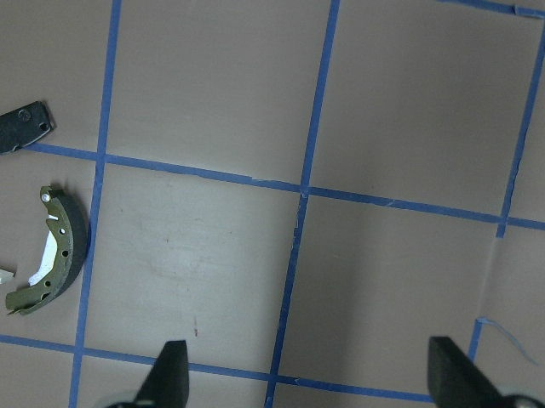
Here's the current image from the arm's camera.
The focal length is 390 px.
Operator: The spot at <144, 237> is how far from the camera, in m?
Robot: 0.466
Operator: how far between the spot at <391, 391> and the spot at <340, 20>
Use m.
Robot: 0.452
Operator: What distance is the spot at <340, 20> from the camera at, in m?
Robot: 0.443
